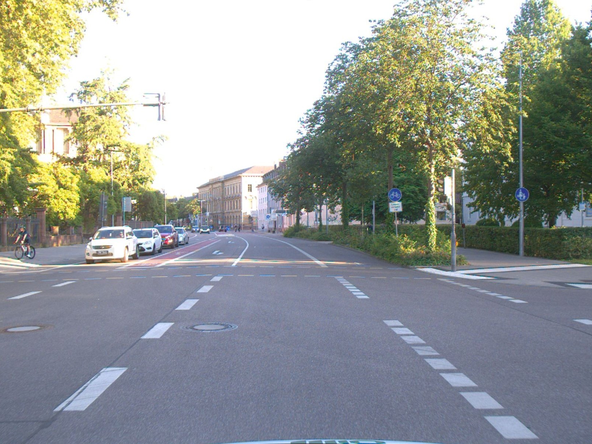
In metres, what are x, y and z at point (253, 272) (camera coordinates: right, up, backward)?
(-1.39, -1.57, -19.47)

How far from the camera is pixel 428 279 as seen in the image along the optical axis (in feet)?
57.2

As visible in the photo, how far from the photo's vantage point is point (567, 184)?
2563cm

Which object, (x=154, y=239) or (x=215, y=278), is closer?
(x=215, y=278)

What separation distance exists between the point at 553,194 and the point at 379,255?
401 inches

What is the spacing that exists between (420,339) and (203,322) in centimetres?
336

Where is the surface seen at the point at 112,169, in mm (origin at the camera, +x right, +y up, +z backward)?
(-22153, 6058, -72410)

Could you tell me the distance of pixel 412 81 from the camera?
18964 mm

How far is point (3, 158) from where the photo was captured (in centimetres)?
3437

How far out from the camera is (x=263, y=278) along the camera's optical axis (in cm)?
1738

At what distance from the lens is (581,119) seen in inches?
1018

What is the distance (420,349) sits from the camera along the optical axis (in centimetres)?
738

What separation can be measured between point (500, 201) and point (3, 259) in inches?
1079

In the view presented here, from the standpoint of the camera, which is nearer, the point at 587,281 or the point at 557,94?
the point at 587,281

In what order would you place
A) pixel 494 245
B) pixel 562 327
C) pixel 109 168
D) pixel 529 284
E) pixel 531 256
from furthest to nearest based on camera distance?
pixel 109 168, pixel 494 245, pixel 531 256, pixel 529 284, pixel 562 327

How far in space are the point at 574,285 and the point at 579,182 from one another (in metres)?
12.1

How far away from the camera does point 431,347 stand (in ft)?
24.3

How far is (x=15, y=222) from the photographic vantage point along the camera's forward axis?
149ft

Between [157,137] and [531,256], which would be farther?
[157,137]

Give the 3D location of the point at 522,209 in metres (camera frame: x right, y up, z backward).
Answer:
(12.41, 0.63, -32.52)

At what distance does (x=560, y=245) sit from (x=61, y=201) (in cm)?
3491

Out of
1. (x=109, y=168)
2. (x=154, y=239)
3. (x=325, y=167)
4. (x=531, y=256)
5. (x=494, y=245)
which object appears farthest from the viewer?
(x=109, y=168)

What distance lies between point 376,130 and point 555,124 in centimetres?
882
